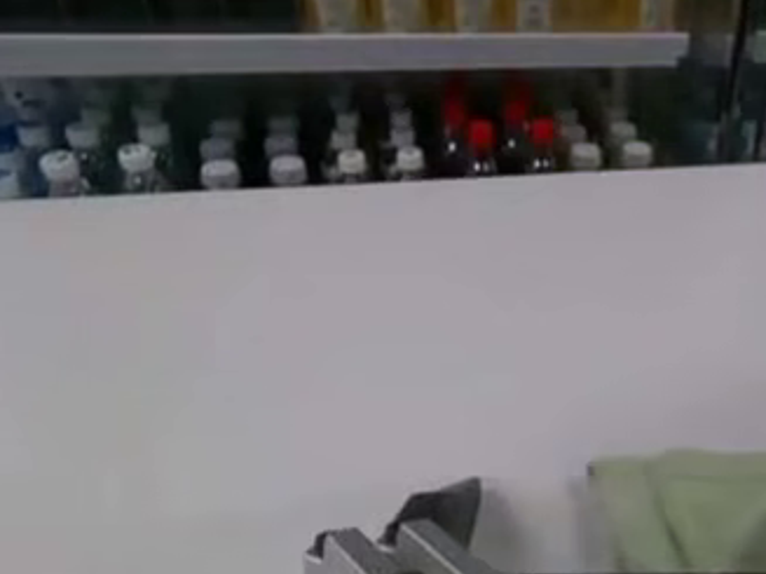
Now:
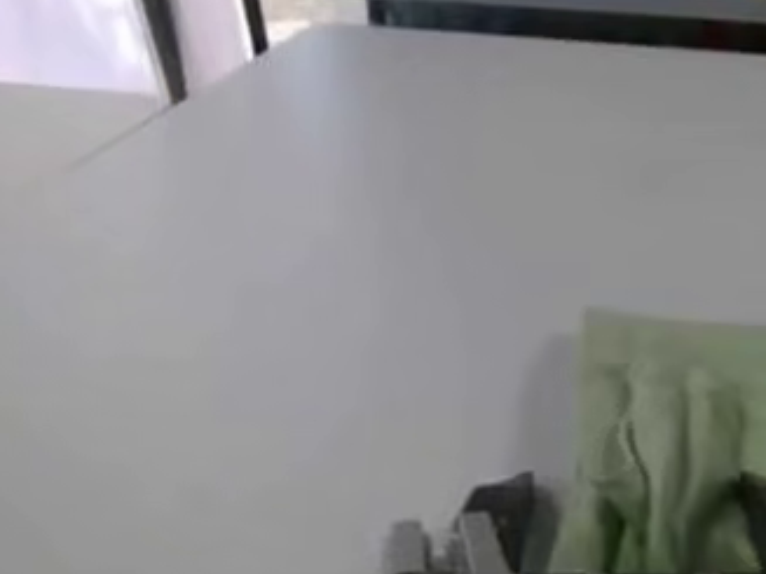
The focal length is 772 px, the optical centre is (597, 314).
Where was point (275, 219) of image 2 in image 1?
out of view
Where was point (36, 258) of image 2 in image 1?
out of view
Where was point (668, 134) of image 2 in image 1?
[619, 427]
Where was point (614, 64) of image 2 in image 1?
[444, 257]
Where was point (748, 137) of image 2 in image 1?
[742, 397]
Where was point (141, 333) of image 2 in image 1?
out of view
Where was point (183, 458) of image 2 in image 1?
out of view
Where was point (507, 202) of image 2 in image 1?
out of view
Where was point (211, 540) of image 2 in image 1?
out of view
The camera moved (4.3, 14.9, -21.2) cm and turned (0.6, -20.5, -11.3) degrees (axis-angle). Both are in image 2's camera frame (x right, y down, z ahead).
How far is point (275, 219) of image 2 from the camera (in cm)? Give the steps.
Same point in image 1: out of view, so can't triangulate
Depth ~ 35.4 cm
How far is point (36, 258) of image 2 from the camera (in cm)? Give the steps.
Same point in image 1: out of view, so can't triangulate
Depth ~ 32.4 cm
